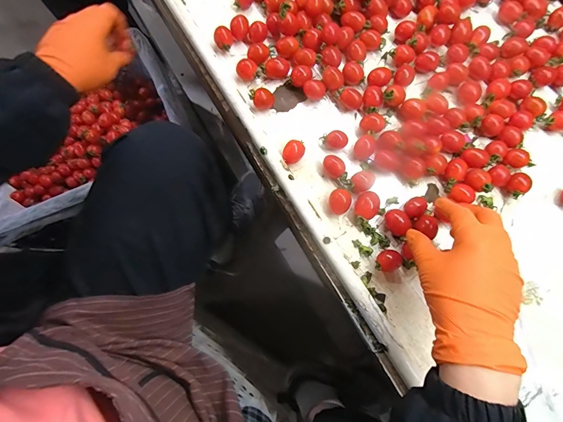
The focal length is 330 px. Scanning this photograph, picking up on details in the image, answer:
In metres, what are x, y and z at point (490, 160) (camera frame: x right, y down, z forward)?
(0.244, -0.059, 0.381)

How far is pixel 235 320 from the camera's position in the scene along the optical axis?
1093mm

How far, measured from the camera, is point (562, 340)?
1.142 feet

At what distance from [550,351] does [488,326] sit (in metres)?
0.200

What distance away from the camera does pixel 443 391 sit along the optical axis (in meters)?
0.224

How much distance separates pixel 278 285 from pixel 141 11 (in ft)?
2.873

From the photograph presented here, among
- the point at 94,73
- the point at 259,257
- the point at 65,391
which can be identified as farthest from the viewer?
the point at 259,257

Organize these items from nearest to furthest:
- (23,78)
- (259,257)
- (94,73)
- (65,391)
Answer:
(65,391)
(23,78)
(94,73)
(259,257)

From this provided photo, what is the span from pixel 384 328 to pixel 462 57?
1.162 feet

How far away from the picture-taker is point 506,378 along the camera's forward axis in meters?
0.220

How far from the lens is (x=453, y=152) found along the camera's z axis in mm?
389

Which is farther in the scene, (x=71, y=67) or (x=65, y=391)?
(x=71, y=67)

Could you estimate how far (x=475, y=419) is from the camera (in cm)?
20.6

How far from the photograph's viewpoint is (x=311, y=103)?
0.417m

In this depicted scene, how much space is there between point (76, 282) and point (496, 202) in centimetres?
48.5

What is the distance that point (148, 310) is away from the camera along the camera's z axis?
38.6 cm

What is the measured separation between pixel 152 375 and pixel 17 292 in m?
0.170

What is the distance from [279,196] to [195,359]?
23.8 centimetres

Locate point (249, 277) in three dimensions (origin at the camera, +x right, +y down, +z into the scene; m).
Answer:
(-0.107, 0.226, 1.099)

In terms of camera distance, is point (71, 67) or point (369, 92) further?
point (369, 92)

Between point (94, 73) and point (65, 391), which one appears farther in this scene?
point (94, 73)

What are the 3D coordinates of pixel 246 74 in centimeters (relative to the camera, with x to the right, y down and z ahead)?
(-4.4, -16.9, 40.6)

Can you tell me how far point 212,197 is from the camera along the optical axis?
1.259ft
